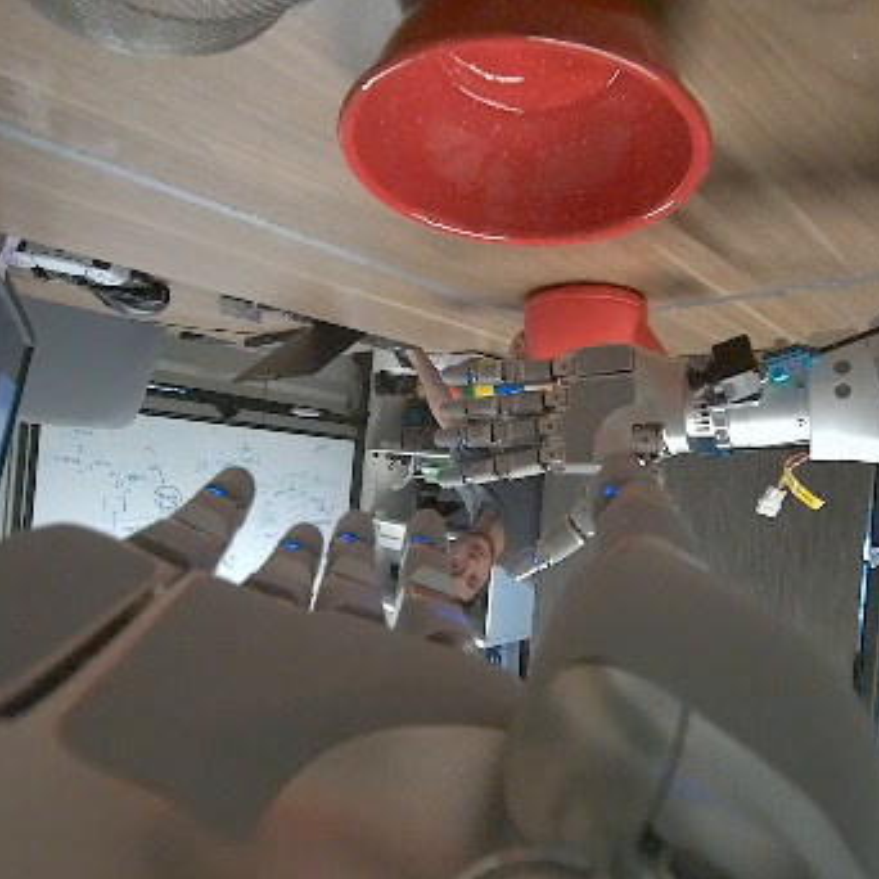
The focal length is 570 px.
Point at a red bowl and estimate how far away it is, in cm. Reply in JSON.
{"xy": [523, 127], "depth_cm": 30.2}
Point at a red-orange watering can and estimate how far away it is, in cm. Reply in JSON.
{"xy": [589, 322], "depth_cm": 57.2}
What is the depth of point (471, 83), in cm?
28.5
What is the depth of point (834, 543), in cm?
168.8
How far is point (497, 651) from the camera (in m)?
2.27
